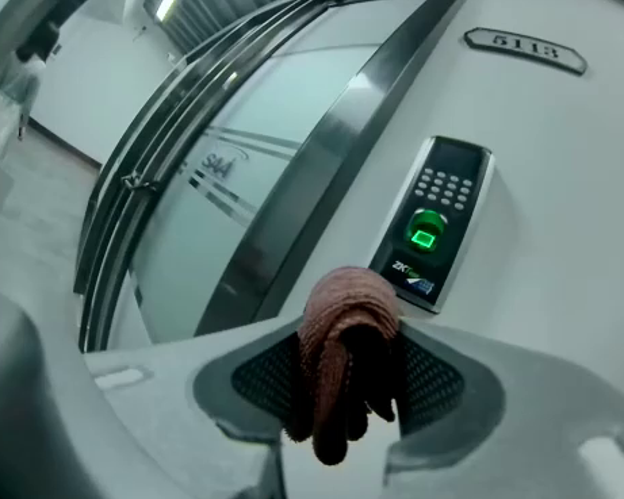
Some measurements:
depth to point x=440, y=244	159 mm
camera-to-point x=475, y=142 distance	184 mm
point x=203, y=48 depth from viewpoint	2043 mm
